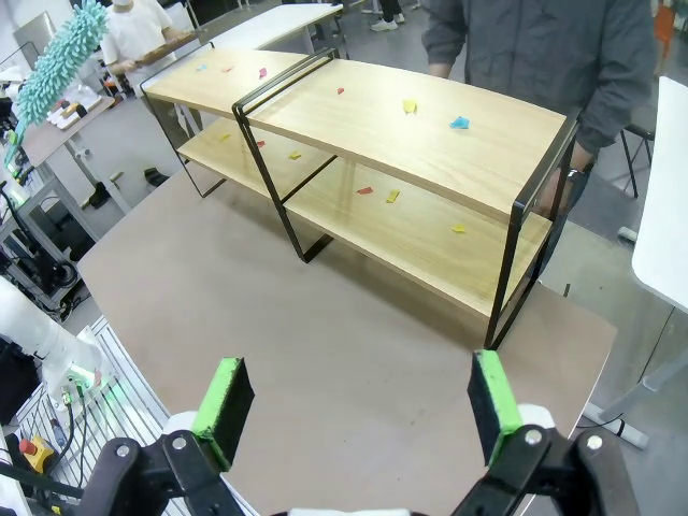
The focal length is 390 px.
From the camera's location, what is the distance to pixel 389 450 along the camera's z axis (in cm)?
53.4

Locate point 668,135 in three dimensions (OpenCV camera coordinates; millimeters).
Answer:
(962, -386, 821)

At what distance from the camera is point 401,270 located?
0.537 meters

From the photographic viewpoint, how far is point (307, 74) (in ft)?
1.857

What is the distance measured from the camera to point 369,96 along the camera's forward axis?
0.488m

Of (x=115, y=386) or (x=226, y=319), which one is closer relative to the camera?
(x=226, y=319)

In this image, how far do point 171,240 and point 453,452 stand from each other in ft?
2.613

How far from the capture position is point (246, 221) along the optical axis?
899 mm

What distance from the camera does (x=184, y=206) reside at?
3.238 ft

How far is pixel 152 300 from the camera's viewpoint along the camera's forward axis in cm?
80.6

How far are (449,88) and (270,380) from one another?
53.6 centimetres

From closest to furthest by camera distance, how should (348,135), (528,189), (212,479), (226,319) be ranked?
1. (212,479)
2. (528,189)
3. (348,135)
4. (226,319)

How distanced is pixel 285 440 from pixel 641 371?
138.0 cm

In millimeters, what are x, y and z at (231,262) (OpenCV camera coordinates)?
(-247, -6, 826)

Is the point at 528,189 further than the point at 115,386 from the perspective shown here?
No

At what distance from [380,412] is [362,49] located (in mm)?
3448

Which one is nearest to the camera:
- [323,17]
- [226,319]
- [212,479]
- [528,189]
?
[212,479]

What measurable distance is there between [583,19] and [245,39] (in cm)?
173.5

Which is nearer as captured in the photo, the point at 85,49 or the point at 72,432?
the point at 85,49

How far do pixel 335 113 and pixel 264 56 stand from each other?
32.1cm

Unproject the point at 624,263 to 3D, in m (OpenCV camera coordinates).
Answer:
(1.269, -0.008, 1.451)

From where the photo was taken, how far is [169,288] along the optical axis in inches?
32.24

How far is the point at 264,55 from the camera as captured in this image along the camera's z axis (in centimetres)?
67.4
